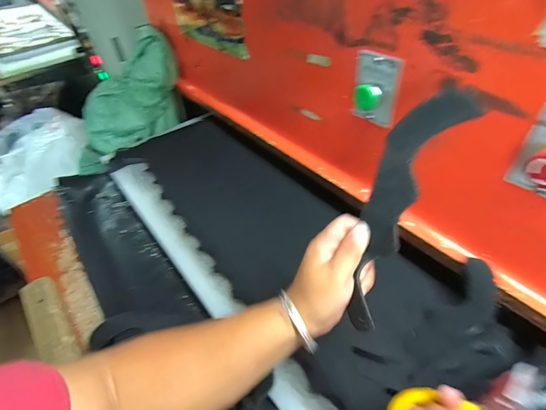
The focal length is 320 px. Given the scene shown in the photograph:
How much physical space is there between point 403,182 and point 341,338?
26.5cm

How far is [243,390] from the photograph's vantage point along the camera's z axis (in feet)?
1.00

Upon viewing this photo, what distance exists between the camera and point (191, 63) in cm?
78.4

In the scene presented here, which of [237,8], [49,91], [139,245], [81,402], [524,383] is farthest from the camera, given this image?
[49,91]

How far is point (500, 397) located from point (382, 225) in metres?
0.20

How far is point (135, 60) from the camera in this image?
2.628 feet

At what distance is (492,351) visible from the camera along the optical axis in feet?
1.32

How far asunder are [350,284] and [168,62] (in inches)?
29.14

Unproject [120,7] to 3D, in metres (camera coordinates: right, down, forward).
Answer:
(-0.556, -0.719, 1.152)

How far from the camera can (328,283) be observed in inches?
11.70

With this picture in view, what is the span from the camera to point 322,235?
0.33m

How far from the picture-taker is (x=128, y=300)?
0.53 metres

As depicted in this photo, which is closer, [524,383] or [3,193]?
[524,383]

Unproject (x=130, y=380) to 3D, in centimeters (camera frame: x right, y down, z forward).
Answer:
(-12.4, 15.3, 27.5)

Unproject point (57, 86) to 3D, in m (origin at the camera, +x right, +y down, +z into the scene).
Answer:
(-1.589, -0.870, 2.322)

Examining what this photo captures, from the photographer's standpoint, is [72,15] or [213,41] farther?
[72,15]

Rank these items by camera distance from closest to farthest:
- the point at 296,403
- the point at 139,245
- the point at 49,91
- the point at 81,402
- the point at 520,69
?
the point at 81,402
the point at 520,69
the point at 296,403
the point at 139,245
the point at 49,91

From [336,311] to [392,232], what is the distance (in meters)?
0.09

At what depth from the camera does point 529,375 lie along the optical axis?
329mm

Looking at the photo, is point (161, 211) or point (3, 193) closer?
point (161, 211)

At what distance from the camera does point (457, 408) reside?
280mm

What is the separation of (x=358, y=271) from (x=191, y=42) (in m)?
0.67

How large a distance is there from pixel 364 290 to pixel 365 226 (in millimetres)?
66
